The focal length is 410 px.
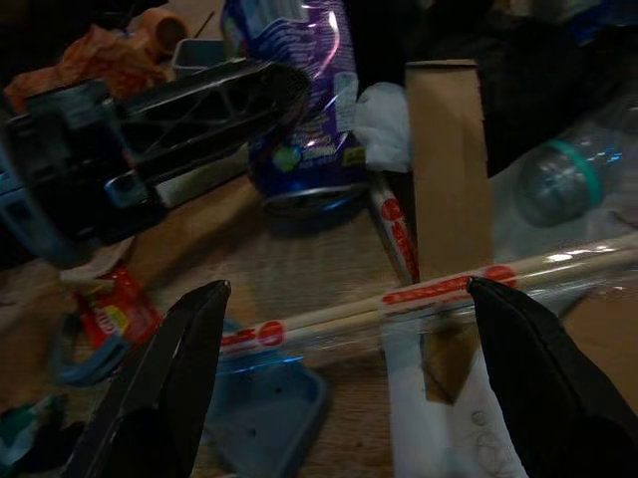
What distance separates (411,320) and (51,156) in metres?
0.128

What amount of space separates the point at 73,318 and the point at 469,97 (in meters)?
0.229

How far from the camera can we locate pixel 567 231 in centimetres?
14.3

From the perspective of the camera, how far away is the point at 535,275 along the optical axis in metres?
0.120

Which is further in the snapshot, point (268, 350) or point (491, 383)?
point (268, 350)

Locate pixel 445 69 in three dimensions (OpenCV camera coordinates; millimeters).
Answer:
(49, -65, 159)

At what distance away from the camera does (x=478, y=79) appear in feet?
0.514

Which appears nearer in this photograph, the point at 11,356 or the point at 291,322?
the point at 291,322

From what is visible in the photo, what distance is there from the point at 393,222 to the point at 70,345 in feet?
0.592

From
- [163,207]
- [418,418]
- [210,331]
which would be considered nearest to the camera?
[210,331]

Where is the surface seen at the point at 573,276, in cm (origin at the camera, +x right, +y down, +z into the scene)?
(7.5, 1.3, 11.8)

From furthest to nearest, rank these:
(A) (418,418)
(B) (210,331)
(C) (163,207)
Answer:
(C) (163,207) → (A) (418,418) → (B) (210,331)

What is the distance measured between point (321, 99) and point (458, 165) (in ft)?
0.206

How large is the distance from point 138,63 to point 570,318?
30.1 centimetres

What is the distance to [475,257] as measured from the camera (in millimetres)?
142

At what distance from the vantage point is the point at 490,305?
9.4 cm

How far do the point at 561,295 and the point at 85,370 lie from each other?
0.658 feet

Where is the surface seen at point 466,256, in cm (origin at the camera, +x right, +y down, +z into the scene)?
(5.2, 0.8, 14.4)

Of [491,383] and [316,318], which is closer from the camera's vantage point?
[491,383]

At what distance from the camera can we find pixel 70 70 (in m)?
0.258

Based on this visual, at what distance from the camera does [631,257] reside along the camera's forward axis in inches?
4.47

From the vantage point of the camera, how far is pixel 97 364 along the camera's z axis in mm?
187

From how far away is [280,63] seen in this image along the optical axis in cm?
16.3
